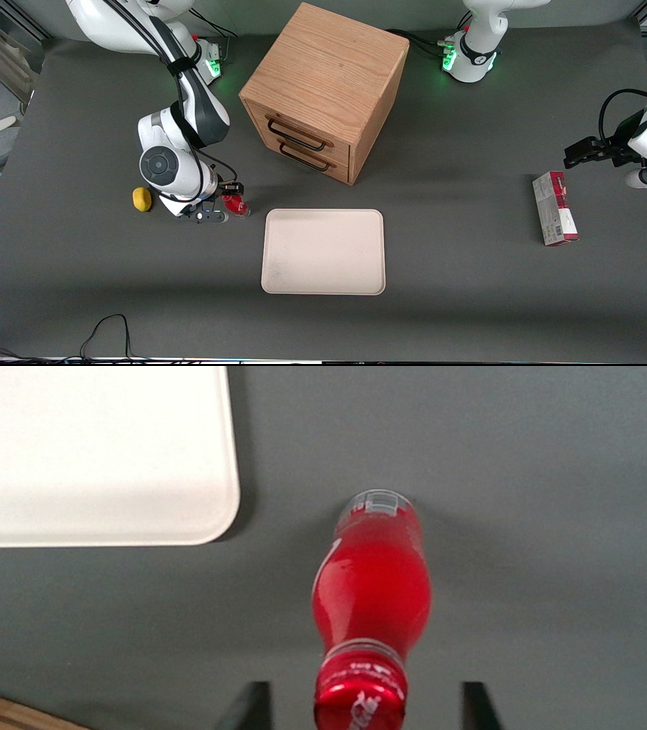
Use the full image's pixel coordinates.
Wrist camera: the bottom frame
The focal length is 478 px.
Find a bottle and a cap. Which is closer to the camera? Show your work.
Bottle: pixel (370, 594), depth ≈ 17.8 cm
Cap: pixel (360, 706), depth ≈ 13.4 cm
Depths: 13.4 < 17.8
Closer to the camera: cap
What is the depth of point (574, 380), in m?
0.28
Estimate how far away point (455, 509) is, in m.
0.30
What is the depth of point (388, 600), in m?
0.18
